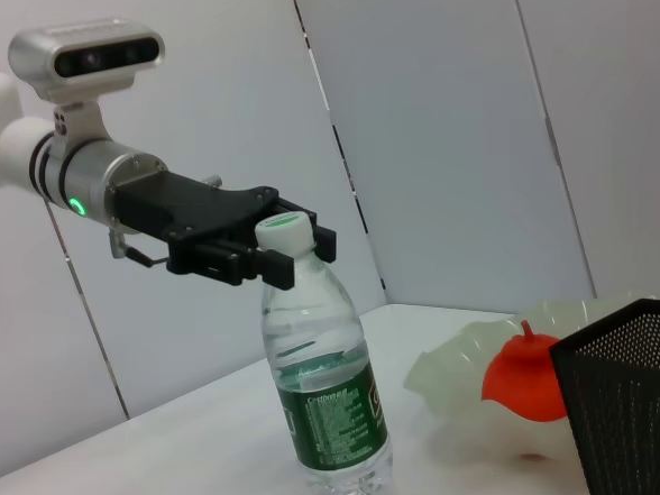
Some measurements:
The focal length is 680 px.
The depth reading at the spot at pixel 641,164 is 23.1 inches.
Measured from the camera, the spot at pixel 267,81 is 37.8 inches away.
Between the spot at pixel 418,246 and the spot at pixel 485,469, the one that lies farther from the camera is the spot at pixel 418,246.
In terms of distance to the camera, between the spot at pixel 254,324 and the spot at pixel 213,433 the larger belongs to the spot at pixel 254,324.
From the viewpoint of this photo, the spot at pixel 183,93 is 35.8 inches away.
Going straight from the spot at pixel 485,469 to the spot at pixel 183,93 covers 25.2 inches.
